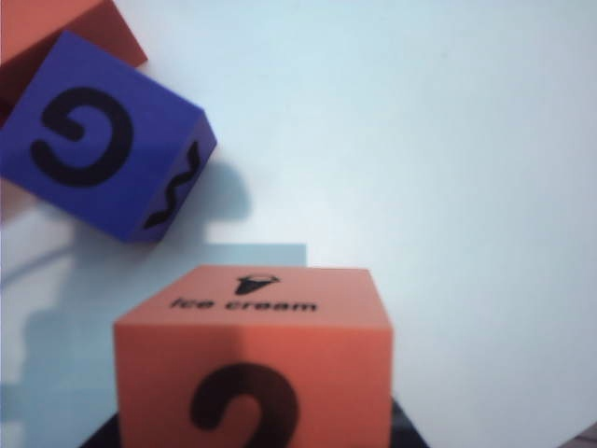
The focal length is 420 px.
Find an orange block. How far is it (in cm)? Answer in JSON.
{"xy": [243, 357], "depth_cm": 7.4}
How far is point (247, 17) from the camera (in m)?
0.190
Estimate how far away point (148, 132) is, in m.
0.135
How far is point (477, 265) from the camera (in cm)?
20.0
